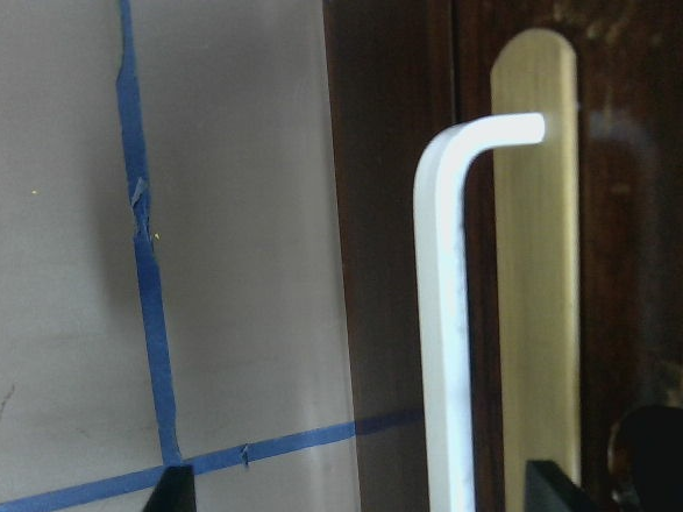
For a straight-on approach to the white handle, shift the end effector 20 mm right and 90 mm up.
